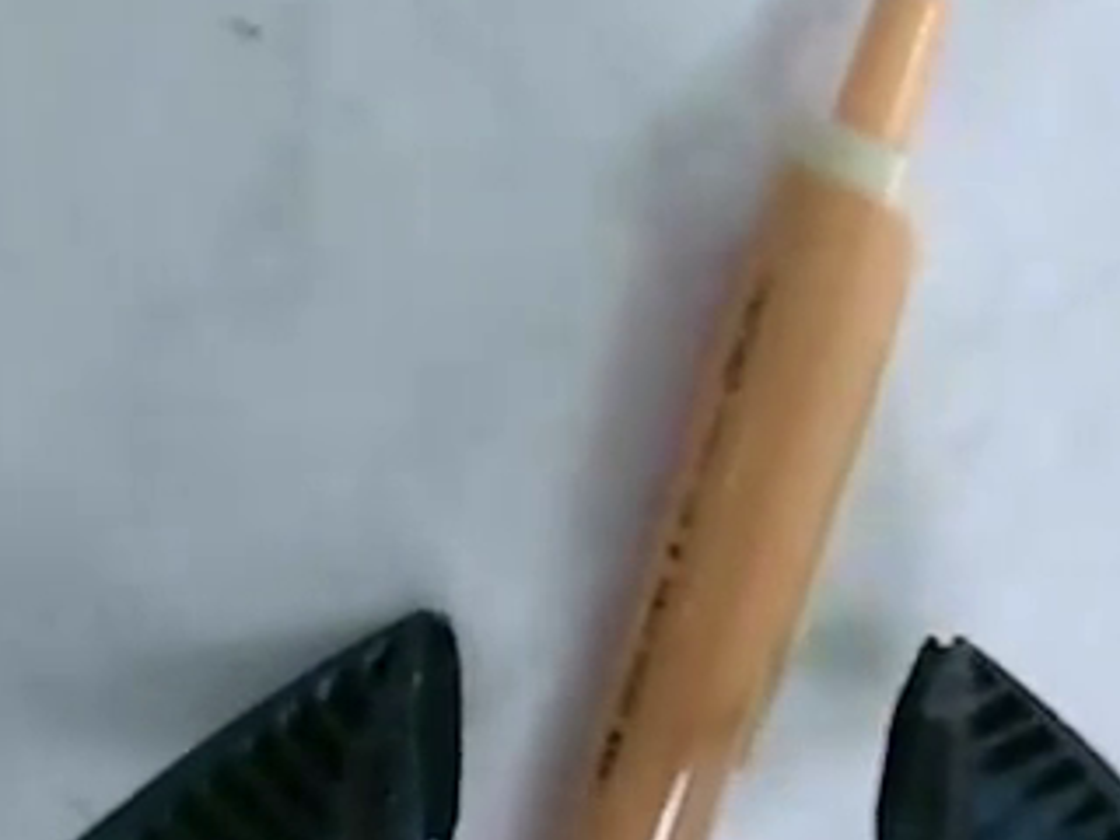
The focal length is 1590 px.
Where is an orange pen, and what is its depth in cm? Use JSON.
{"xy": [754, 439], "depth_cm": 14.2}
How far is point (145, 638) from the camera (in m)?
0.15
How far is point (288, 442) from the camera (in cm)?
14.4
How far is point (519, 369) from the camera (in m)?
0.14
